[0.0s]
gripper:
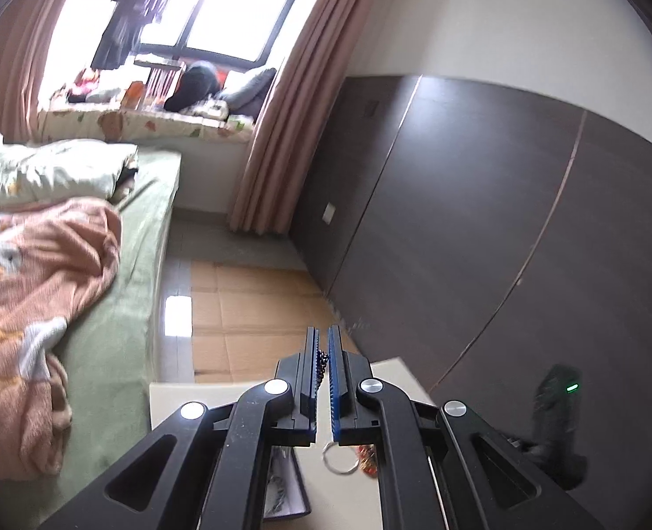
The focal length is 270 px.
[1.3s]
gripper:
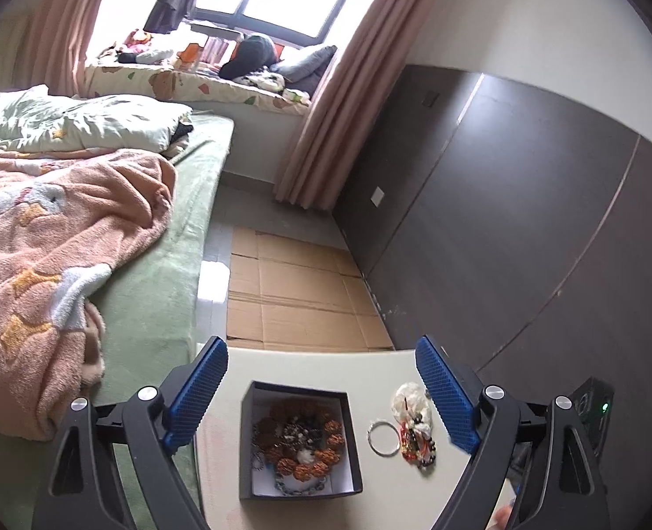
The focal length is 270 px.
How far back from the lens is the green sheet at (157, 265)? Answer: Looks like 0.37 m.
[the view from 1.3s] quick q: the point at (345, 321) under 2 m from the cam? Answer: Yes
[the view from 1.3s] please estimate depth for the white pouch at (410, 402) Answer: Looks like 0.36 m.
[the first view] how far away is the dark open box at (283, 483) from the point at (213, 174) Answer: Roughly 1.67 m in a straight line.
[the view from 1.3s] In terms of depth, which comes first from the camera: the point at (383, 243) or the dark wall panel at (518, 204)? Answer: The dark wall panel at (518, 204) is closest.
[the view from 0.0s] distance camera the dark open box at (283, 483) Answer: It's 0.22 m away.
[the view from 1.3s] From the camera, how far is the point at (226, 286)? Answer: About 1.01 m.
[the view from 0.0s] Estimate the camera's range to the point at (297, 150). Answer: The camera is 1.56 m from the point at (297, 150).
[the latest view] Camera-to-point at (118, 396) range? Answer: I'd say 0.20 m.
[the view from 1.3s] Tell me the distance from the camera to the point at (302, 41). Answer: It's about 1.84 m away.
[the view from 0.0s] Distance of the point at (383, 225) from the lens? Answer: Looks like 1.11 m.
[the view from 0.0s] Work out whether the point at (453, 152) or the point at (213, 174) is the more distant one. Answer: the point at (213, 174)
